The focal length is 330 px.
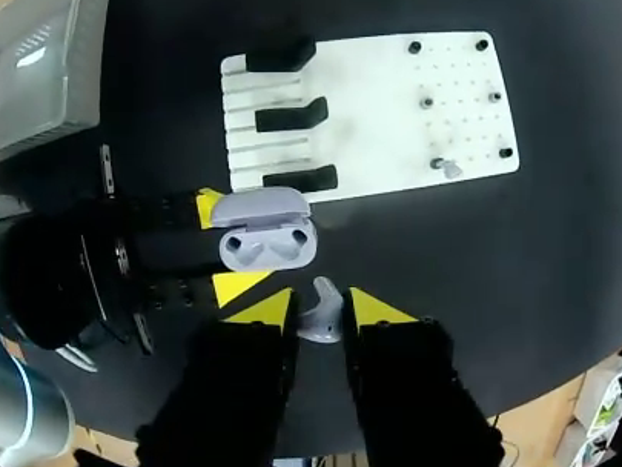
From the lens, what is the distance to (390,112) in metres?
0.286

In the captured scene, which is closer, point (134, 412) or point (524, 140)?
point (524, 140)

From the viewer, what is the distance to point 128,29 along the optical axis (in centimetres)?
29.2

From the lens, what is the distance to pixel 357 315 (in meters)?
0.096

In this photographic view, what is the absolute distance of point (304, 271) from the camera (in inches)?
12.61

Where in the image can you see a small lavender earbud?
(318, 312)

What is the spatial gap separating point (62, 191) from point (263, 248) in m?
0.338

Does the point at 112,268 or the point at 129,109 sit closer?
the point at 112,268

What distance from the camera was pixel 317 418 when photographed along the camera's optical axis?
0.346m

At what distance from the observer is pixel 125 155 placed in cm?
31.3

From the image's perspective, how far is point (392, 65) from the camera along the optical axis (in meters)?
0.279

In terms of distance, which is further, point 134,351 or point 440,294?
point 134,351

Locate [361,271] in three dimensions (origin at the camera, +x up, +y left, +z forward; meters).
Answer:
(-0.038, -0.049, 0.316)

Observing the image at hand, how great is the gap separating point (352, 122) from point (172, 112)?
0.617 ft

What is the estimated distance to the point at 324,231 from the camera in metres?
0.313

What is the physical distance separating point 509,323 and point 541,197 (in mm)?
149

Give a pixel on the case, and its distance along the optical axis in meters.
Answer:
[264,234], 0.158 meters

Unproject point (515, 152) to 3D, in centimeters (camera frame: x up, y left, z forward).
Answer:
(7.7, -21.3, 28.4)

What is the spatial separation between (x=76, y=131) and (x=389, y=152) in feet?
1.180
